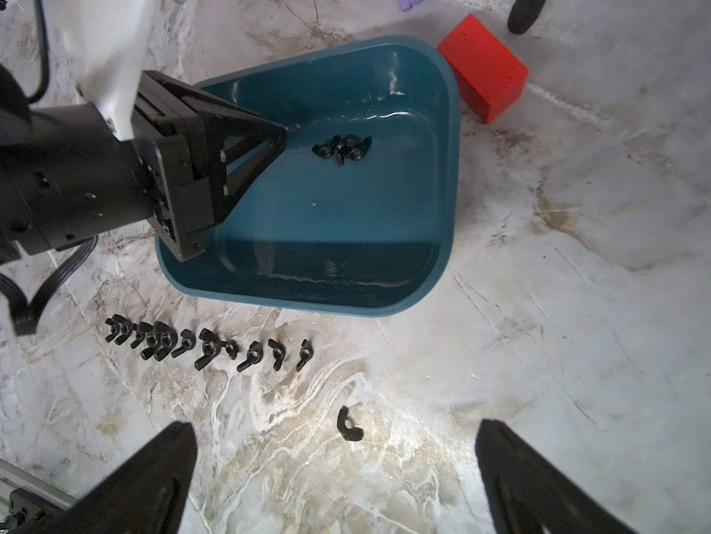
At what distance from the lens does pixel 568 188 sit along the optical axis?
8.30 inches

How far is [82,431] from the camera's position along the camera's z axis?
0.38 m

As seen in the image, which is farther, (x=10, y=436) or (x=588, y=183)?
(x=10, y=436)

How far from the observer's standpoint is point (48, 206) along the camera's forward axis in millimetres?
113

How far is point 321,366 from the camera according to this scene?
0.27 meters

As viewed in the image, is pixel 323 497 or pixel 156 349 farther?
pixel 156 349

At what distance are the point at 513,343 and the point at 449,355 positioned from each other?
44mm

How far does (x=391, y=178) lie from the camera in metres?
0.25

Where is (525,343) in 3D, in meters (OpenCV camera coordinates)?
(0.118, 0.050, 0.217)

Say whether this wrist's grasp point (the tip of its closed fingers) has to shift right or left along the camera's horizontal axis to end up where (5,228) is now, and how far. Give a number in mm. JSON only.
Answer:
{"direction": "left", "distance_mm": 129}

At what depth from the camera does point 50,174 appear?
11.1 centimetres

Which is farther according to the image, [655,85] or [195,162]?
[655,85]

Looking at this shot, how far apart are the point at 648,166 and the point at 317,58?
221mm

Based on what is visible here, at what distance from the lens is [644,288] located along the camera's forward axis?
0.20 m

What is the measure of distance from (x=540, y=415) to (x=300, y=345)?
0.623 feet

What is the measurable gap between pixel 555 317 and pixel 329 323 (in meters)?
0.17

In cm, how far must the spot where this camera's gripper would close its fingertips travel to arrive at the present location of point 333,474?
20.4

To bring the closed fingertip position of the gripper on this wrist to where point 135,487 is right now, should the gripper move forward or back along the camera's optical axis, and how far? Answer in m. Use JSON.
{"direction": "back", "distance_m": 0.029}

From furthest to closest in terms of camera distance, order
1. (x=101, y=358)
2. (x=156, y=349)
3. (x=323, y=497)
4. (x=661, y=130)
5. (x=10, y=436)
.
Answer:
(x=10, y=436) → (x=101, y=358) → (x=156, y=349) → (x=323, y=497) → (x=661, y=130)

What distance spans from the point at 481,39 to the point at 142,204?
228 millimetres

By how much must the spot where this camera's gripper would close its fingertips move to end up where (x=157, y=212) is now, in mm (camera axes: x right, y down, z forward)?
(-96, -76, 52)

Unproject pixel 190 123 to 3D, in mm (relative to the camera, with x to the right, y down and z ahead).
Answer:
(-74, -60, 129)

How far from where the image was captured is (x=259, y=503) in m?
0.28

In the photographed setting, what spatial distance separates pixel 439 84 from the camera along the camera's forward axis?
18.8cm

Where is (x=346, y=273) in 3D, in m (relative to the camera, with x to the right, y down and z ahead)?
(-0.009, 0.005, 0.258)

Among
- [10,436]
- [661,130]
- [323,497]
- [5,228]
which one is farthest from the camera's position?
[10,436]

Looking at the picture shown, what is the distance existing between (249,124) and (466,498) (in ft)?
0.91
